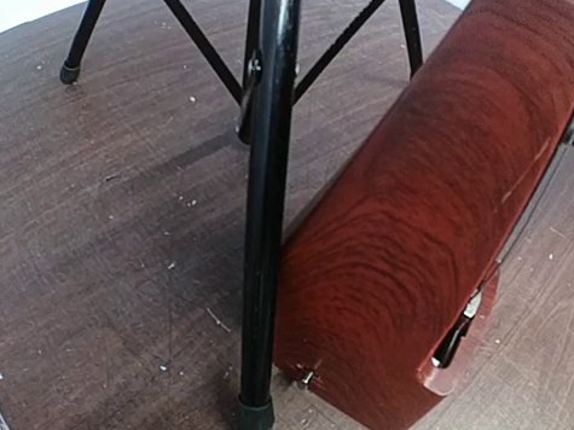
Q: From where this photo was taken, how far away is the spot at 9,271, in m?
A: 0.213
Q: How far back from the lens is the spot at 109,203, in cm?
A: 25.3
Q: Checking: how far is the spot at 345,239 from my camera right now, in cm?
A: 12.6
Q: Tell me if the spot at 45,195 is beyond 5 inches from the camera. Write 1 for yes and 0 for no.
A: 1
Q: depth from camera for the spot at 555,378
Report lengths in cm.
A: 21.2
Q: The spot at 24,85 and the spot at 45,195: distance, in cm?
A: 15.9
